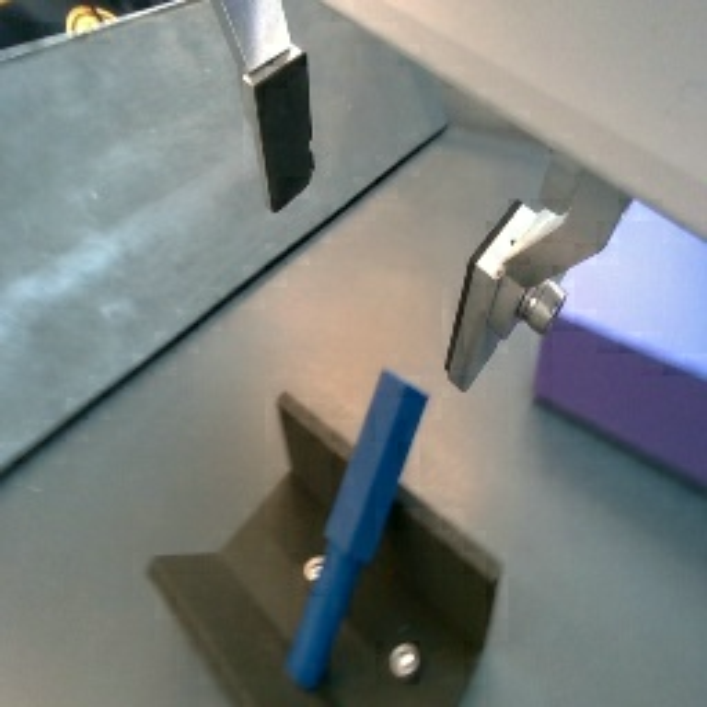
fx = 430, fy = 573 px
Q1. Tell me the distance from the viewpoint to point 169,669.
A1. Estimated at 19.5cm.

Q2. I'd like the distance from the camera to point 357,504.
A2. Approximately 16.5cm.

Q3. How far is point 589,495 from where the picture was taken?
A3. Around 22.6cm.

Q4. At what distance from the camera does point 189,78 appear?
A4. Roughly 39.1cm.

Q5. What's the camera depth reading for point 161,512?
A5. About 24.6cm from the camera.

Q6. Tell me how far into the scene point 603,423 sits, measured from the camera.
A6. About 24.1cm from the camera.

Q7. What's the distance to point 440,202 from the camera position?
A7. It's roughly 43.6cm from the lens.

